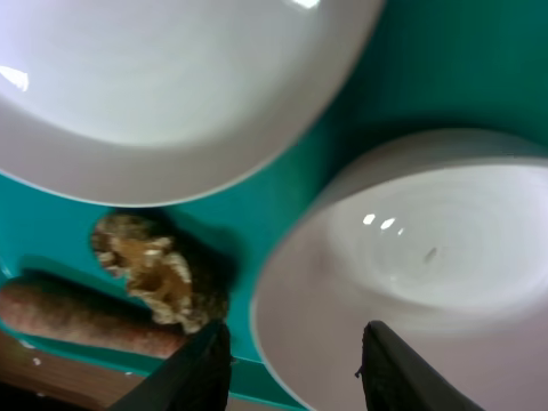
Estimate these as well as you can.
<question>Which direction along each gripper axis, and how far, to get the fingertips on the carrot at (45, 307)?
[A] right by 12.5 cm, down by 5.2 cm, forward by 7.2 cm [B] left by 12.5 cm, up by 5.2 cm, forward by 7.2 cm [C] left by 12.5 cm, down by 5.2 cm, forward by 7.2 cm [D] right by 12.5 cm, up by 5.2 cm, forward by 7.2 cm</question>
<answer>[C]</answer>
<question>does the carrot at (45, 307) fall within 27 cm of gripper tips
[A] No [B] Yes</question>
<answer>[B]</answer>
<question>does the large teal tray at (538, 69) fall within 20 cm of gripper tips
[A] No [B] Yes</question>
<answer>[B]</answer>
